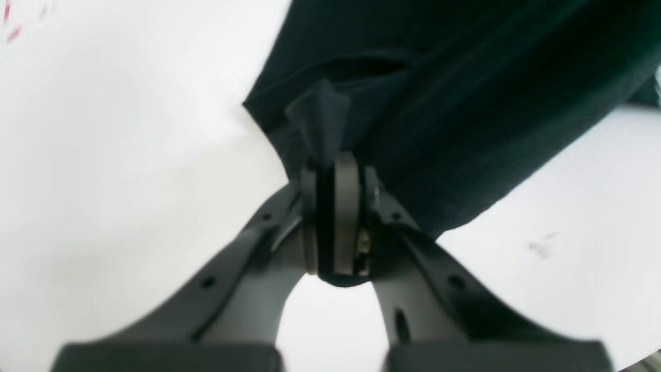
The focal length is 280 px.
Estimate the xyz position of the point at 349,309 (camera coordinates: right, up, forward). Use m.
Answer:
(0.009, -0.082, 0.191)

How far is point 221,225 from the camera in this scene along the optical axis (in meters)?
0.203

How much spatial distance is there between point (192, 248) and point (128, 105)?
0.387 ft

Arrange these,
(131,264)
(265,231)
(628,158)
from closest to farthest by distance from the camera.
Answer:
(265,231)
(628,158)
(131,264)

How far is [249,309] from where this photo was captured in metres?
0.066

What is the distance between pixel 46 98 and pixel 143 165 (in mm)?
107

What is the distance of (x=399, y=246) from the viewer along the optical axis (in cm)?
7.6

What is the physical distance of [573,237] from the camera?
0.525ft

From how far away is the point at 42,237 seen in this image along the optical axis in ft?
0.762

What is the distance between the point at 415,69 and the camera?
0.156 meters

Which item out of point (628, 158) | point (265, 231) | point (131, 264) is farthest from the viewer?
point (131, 264)

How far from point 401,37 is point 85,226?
27.3 centimetres

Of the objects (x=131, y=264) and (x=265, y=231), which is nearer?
(x=265, y=231)

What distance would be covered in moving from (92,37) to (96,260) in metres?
0.174

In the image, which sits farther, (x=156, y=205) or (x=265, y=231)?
(x=156, y=205)

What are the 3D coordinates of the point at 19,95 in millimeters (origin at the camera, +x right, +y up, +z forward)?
(-264, 78, 228)

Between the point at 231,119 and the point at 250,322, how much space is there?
6.34 inches

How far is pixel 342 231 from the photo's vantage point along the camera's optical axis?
0.311 feet

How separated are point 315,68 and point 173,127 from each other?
0.116 metres

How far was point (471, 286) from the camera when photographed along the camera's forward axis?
0.200 ft

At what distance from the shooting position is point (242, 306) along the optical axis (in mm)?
62

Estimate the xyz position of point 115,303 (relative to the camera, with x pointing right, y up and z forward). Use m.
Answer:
(-0.177, -0.092, 0.223)
